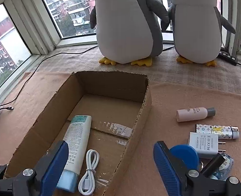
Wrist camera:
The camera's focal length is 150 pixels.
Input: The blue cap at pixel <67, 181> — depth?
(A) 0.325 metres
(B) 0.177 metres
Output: B
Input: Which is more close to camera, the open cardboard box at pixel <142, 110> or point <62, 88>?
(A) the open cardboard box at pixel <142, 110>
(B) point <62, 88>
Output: A
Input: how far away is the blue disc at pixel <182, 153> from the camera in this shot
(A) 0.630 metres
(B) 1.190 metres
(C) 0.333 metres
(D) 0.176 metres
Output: D
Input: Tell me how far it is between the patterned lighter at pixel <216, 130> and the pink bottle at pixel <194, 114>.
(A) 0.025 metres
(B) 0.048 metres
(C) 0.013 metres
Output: B
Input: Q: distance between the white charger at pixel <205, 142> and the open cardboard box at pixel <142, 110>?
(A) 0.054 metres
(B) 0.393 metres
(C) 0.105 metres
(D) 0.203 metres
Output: C
